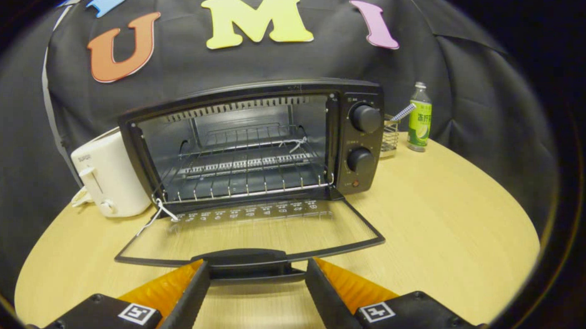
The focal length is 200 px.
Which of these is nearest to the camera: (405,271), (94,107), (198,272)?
(198,272)

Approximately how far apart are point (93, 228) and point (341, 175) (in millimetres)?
453

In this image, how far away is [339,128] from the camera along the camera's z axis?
23.9cm

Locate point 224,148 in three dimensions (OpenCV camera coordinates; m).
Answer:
(-0.145, -0.041, 0.421)

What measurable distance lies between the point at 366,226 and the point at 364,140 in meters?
0.126

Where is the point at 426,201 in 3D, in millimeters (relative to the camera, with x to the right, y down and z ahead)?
(225, 59, 284)

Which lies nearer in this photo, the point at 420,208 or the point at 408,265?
the point at 408,265

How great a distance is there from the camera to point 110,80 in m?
0.426

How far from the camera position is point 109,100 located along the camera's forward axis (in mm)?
450

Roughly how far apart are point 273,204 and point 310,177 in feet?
0.236

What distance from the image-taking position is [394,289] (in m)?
0.153

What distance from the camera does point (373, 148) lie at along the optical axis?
257mm

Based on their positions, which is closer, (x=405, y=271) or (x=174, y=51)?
(x=405, y=271)

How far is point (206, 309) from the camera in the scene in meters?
0.138

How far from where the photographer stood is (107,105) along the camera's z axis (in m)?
0.451

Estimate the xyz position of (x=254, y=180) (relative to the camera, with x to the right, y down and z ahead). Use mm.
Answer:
(-58, 28, 304)

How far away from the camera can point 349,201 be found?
0.983 ft

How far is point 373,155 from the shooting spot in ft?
0.827

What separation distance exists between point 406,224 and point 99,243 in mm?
483

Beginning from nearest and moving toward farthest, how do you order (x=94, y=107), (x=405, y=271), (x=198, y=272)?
(x=198, y=272) < (x=405, y=271) < (x=94, y=107)

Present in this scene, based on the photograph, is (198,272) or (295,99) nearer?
(198,272)

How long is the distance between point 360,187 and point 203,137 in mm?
346

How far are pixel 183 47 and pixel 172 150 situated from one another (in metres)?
0.468
